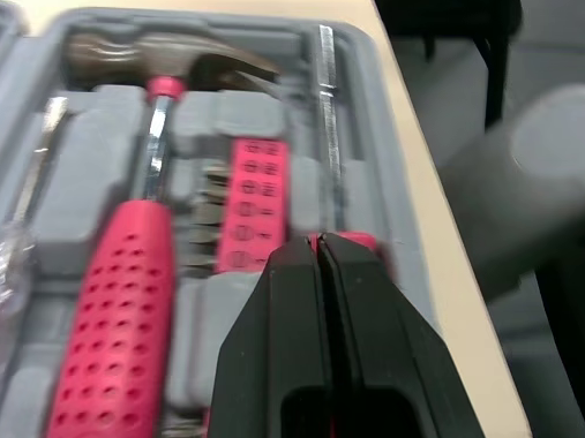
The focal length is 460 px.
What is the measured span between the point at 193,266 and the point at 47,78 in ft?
0.27

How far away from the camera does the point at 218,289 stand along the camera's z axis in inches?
4.05

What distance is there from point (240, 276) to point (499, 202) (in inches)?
8.62

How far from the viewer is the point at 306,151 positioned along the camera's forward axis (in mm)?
142

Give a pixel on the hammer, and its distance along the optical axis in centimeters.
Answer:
(126, 314), 9.8 centimeters

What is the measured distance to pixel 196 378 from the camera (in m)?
0.09

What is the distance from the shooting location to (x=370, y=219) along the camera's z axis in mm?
125

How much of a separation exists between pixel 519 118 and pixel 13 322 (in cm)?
27.7

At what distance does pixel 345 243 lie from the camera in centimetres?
9.2

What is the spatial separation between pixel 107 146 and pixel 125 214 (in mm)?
27

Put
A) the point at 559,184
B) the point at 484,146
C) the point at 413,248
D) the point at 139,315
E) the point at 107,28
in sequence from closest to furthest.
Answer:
the point at 139,315, the point at 413,248, the point at 107,28, the point at 559,184, the point at 484,146

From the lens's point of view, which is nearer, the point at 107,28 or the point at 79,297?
the point at 79,297

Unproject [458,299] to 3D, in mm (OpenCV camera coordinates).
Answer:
(45, 22, 125)

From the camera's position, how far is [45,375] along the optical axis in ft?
0.32

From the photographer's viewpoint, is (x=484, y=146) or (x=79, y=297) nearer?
(x=79, y=297)

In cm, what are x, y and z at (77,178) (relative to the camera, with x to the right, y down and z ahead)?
(-5.7, -1.1, 12.1)

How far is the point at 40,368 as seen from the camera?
99 mm

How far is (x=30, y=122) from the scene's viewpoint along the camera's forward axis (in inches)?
5.17
